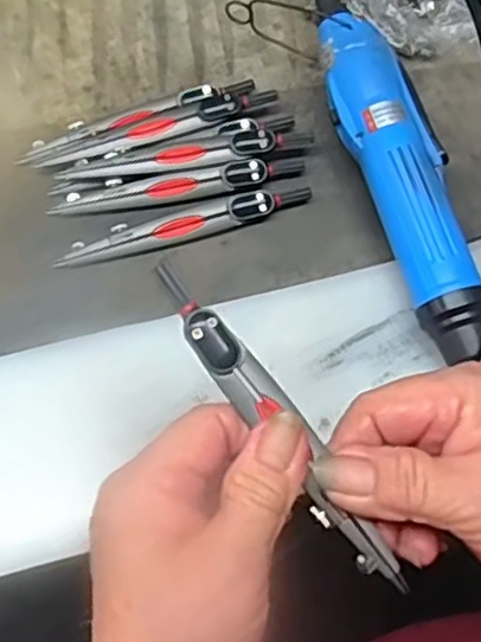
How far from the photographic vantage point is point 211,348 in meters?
0.257

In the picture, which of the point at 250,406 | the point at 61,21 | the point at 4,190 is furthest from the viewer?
the point at 61,21

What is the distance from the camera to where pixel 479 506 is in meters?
0.236

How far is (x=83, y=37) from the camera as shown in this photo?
42.9 centimetres

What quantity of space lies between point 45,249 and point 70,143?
0.059m

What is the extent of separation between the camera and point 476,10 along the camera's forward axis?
343 millimetres

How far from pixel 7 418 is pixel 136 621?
155 mm

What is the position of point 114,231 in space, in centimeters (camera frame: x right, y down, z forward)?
(-6.3, -4.6, 37.9)

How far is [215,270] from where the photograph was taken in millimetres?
378

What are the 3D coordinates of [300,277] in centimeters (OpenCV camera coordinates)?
(3.0, -2.2, 37.7)

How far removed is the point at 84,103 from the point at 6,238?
0.089 meters

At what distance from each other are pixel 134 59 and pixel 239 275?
0.148 metres

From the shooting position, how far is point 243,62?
0.426 metres

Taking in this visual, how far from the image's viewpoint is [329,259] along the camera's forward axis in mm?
383

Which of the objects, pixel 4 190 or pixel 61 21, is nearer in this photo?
pixel 4 190

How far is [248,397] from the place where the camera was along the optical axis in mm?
259

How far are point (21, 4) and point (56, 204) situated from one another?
13.9 cm

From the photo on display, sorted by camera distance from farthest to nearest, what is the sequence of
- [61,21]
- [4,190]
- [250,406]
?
[61,21] > [4,190] > [250,406]

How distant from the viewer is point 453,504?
0.782 ft

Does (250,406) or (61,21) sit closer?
(250,406)

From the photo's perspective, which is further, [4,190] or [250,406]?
[4,190]

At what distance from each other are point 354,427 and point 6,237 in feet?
0.705

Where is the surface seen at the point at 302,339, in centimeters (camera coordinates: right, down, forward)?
(3.0, 0.8, 36.3)
